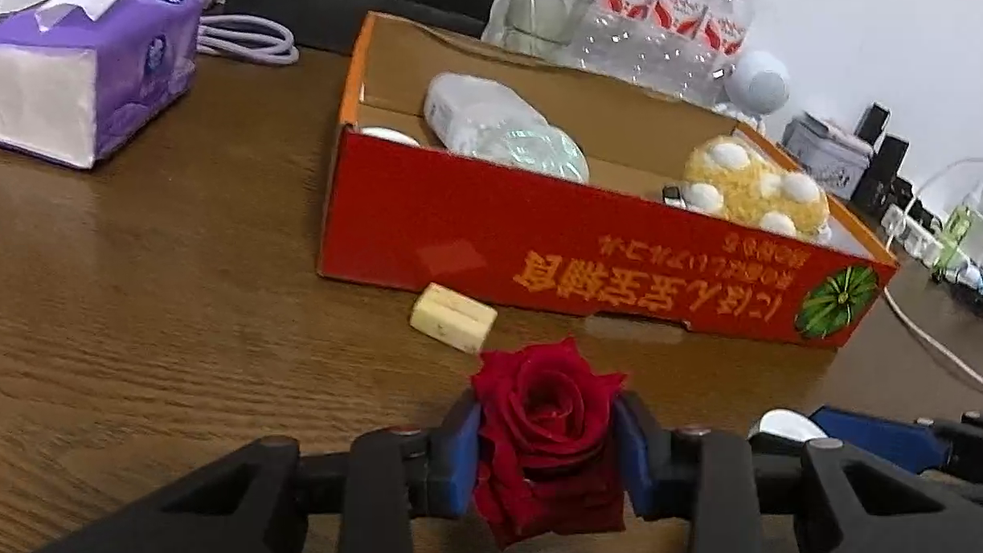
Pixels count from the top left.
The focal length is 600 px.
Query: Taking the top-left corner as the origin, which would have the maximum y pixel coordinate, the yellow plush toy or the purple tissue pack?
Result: the yellow plush toy
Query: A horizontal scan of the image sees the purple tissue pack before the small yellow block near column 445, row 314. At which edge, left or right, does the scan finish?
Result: right
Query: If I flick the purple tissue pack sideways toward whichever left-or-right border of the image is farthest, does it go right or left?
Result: right
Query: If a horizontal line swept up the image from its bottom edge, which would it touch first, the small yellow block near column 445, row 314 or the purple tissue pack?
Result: the small yellow block
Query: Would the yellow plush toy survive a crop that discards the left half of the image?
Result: yes
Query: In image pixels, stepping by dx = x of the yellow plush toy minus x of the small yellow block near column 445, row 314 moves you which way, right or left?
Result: right
